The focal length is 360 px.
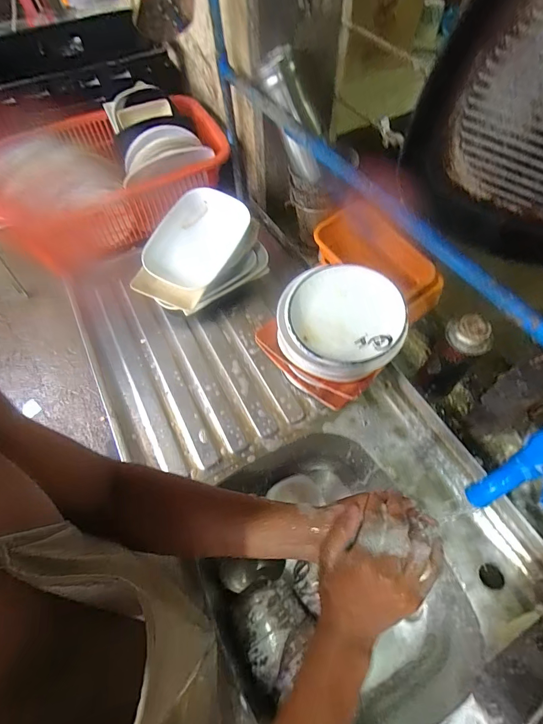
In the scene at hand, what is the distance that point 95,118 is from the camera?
2.817ft

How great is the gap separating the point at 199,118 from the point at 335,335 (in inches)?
23.61

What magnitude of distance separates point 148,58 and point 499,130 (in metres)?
0.913

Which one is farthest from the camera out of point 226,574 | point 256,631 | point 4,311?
point 4,311

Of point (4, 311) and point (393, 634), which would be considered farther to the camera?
point (4, 311)

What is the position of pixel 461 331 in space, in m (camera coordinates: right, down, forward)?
(0.275, -0.043, 0.529)

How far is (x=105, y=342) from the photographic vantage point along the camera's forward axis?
2.367ft

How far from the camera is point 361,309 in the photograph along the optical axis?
0.544 metres

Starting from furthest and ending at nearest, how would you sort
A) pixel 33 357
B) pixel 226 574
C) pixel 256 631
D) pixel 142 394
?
pixel 33 357
pixel 142 394
pixel 226 574
pixel 256 631

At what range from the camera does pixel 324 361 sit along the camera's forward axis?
0.511 meters

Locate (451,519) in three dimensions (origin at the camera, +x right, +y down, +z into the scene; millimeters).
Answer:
(276, 243, 556)

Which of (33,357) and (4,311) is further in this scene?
(4,311)

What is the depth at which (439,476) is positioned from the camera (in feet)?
1.932

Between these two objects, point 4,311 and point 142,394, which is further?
point 4,311

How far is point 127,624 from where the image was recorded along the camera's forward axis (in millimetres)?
262

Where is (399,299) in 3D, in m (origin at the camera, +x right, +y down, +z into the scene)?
(0.187, -0.092, 0.534)

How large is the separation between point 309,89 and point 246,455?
0.695 metres

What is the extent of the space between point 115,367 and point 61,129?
0.616m

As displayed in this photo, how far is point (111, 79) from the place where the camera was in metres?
0.856

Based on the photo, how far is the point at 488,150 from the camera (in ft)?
1.323

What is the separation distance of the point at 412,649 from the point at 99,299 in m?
0.856

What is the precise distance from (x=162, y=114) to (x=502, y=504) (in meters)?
0.987

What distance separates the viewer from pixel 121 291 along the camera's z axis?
79.1cm
